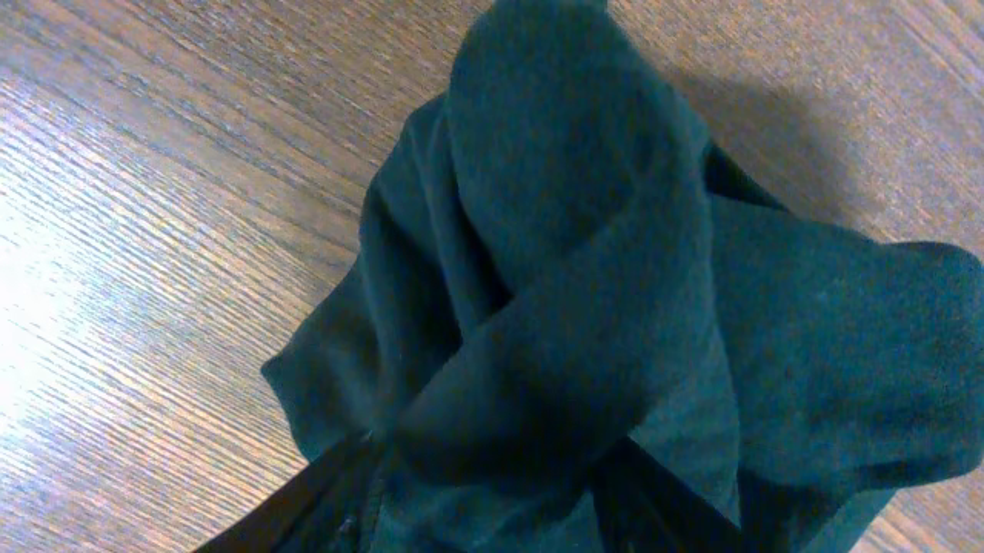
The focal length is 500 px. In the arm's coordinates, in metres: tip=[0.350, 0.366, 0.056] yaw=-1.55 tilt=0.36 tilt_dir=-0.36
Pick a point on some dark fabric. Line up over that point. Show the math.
Dark fabric: at (589, 298)
Going straight down, the gripper lands at: (486, 457)
Gap right in the picture ~ 0.014 m
Gap up in the picture ~ 0.033 m
Picture right, in the arm's axes = (cos(yaw), sin(yaw)) = (cos(-1.55), sin(-1.55)) = (0.021, -1.000)
Picture up, in the arm's axes = (-sin(yaw), cos(yaw)) = (1.000, 0.021)
Move = gap right * picture right + gap up * picture up = 0.014 * (0.021, -1.000) + 0.033 * (1.000, 0.021) = (0.033, -0.013) m
New position = tip + move = (0.350, 0.366) + (0.033, -0.013) = (0.383, 0.353) m
Distance to move = sqrt(0.033**2 + (-0.013)**2) = 0.035 m
Lined up already (within 0.02 m)? 0.035 >= 0.02, so no
